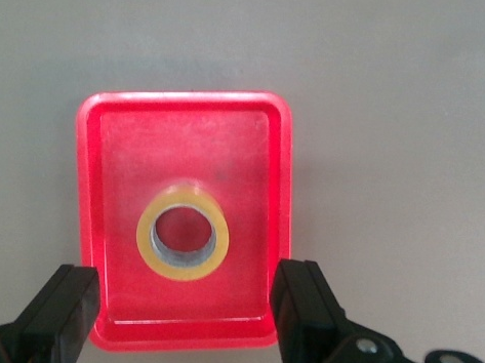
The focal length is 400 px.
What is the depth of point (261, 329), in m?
0.533
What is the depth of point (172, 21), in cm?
50.4
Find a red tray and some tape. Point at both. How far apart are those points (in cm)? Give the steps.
Red tray: pixel (201, 158), depth ≈ 52.1 cm
Tape: pixel (175, 266), depth ≈ 49.4 cm
Gap in the image plane ≈ 13.7 cm
Depth gap = 52.1 - 49.4 = 2.7 cm
Total distance = √(gap in the image plane² + depth gap²) = √(13.7² + 2.7²) = 14.0 cm
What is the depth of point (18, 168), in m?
0.513
